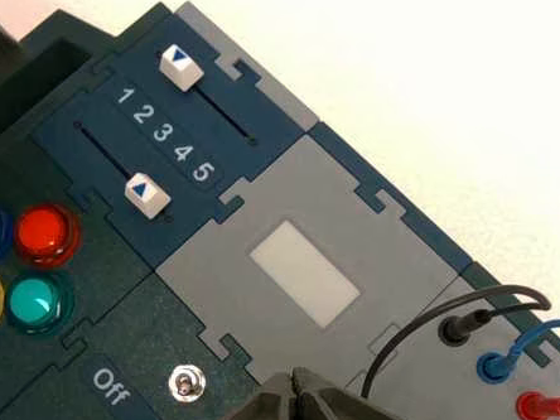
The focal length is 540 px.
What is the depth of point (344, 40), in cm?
36.7
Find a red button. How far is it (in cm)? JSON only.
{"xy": [47, 226], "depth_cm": 25.0}
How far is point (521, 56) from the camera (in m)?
0.357
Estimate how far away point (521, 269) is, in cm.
32.7
